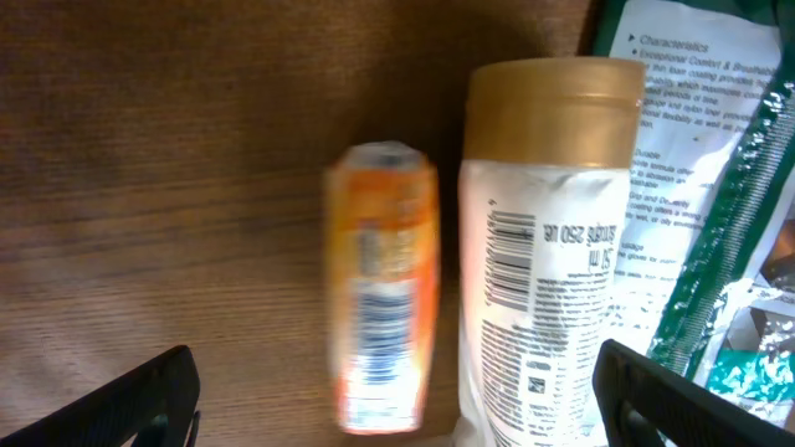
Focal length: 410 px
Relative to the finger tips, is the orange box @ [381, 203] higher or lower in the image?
higher
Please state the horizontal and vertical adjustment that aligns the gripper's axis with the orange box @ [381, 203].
left: 0.3 centimetres, then up: 3.7 centimetres
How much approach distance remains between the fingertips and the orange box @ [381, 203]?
1.3 centimetres
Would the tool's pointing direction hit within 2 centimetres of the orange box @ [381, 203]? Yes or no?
no
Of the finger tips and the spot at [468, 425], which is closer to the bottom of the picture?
the spot at [468, 425]
